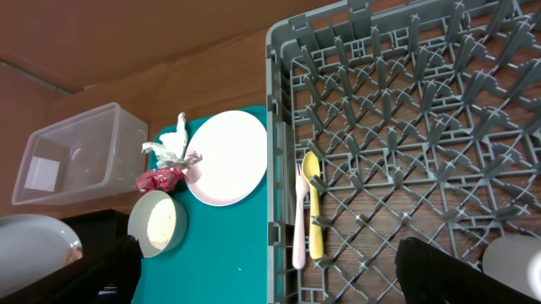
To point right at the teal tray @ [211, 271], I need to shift four inches left and twelve inches down.
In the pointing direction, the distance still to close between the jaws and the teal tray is eleven inches.
